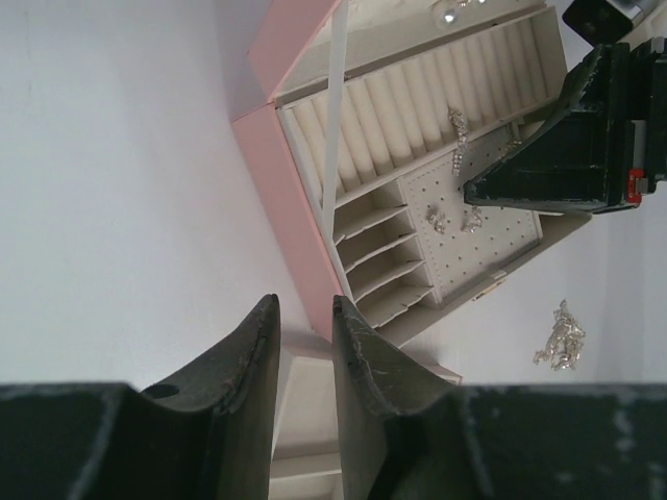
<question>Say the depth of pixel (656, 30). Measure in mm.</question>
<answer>~292 mm</answer>
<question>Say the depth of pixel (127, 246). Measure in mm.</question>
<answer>~283 mm</answer>
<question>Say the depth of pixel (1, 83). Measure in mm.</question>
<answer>~241 mm</answer>
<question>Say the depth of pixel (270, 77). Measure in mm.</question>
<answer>~231 mm</answer>
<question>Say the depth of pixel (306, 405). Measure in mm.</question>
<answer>~355 mm</answer>
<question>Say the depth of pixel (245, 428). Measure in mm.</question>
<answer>~67 mm</answer>
